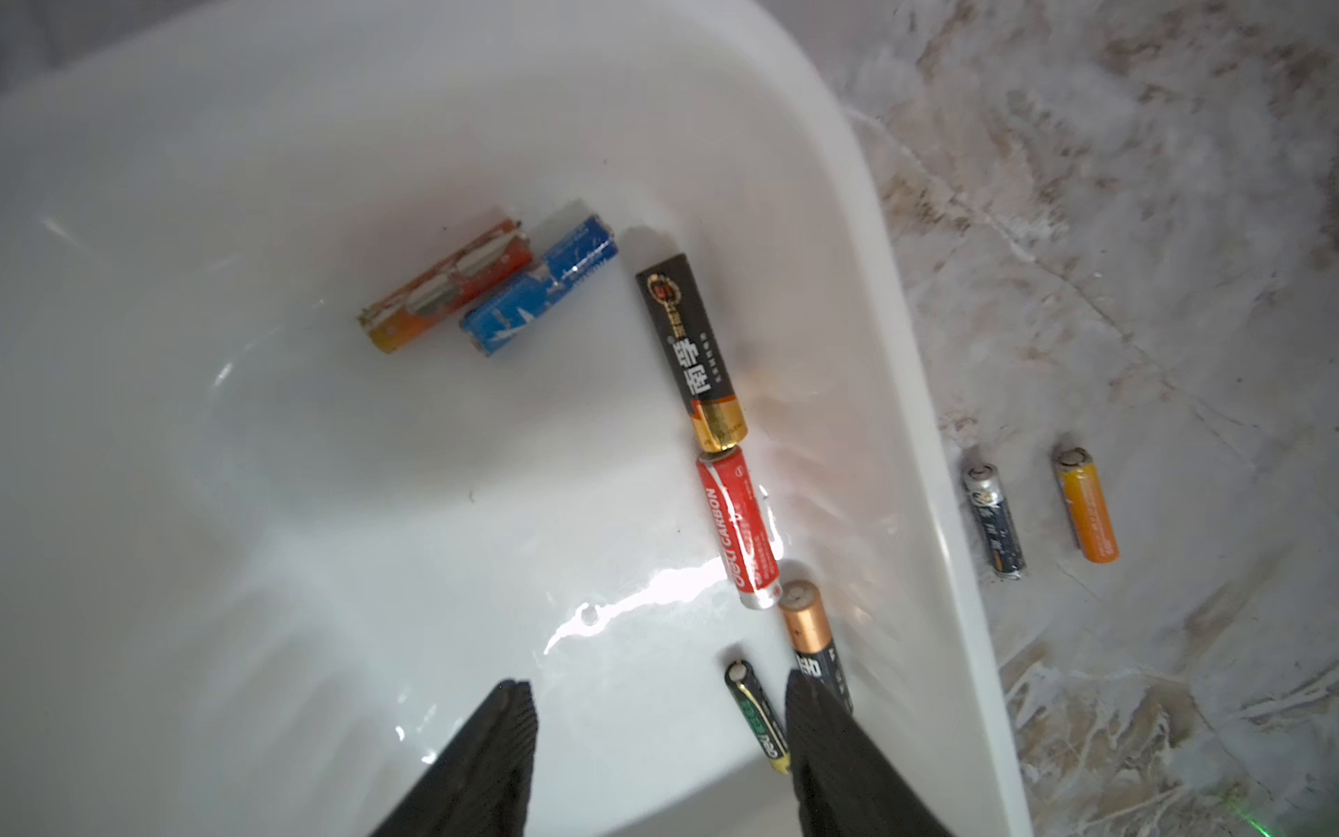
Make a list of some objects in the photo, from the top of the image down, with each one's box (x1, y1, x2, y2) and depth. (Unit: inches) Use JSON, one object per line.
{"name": "blue battery", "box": [461, 216, 617, 355], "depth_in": 4.6}
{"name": "orange battery", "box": [358, 219, 532, 354], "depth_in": 4.5}
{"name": "black copper battery", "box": [637, 254, 748, 453], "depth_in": 4.8}
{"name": "red battery", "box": [697, 446, 781, 610], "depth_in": 5.7}
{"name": "orange battery", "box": [1054, 448, 1119, 564], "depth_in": 6.5}
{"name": "black gold battery", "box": [962, 464, 1026, 580], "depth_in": 6.3}
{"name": "black gold battery", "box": [778, 581, 853, 712], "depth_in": 6.1}
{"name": "black gold battery", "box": [725, 660, 790, 774], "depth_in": 6.3}

